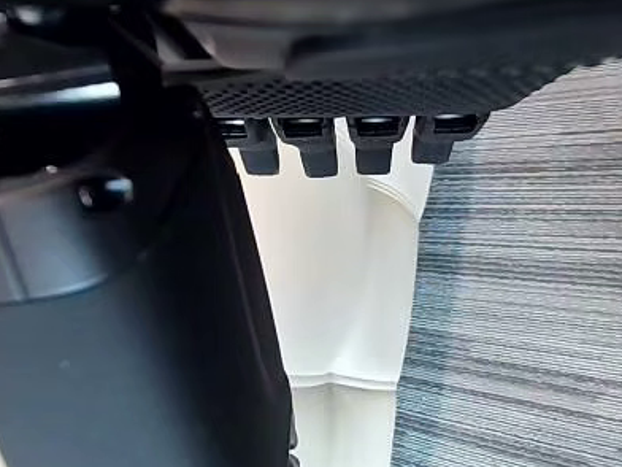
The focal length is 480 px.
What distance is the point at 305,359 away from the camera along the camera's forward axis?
1.314 feet

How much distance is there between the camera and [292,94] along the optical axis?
74 mm

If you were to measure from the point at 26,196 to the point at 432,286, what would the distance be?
622 millimetres

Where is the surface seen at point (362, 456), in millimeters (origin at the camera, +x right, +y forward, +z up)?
(55, 505, -238)

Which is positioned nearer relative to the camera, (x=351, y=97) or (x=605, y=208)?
(x=351, y=97)

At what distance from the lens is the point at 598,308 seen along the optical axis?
1.749ft

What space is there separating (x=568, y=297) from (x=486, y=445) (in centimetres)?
19.9

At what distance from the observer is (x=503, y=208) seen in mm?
610

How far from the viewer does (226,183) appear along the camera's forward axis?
6.6 cm

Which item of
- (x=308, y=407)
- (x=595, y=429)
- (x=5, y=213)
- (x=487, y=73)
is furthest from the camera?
(x=595, y=429)

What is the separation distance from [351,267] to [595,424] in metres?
0.328

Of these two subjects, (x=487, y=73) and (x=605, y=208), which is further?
(x=605, y=208)

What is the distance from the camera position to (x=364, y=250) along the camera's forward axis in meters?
0.481

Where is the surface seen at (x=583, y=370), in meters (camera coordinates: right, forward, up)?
(0.306, 0.528, -0.154)

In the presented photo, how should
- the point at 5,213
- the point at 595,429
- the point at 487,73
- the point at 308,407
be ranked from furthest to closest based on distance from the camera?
1. the point at 595,429
2. the point at 308,407
3. the point at 487,73
4. the point at 5,213

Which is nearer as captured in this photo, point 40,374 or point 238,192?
point 40,374

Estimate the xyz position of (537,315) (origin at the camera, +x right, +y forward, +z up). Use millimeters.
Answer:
(270, 562, -98)

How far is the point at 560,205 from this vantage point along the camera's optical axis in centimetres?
57.8

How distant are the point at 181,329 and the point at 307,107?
1.65 inches

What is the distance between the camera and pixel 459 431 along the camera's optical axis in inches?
22.61

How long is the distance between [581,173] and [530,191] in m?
0.060

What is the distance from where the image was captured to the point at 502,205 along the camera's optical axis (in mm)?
612

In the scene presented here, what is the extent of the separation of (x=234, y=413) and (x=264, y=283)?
22 millimetres
